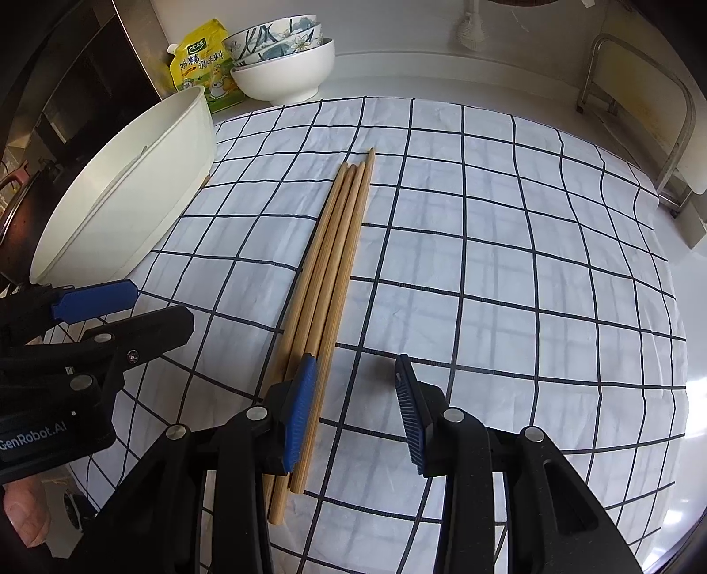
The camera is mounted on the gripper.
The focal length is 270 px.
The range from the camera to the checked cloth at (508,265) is 14.3 centimetres.
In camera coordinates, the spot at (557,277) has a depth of 13.4 centimetres.
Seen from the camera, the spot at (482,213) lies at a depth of 16.2 centimetres.
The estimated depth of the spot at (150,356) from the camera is 8.1 centimetres.
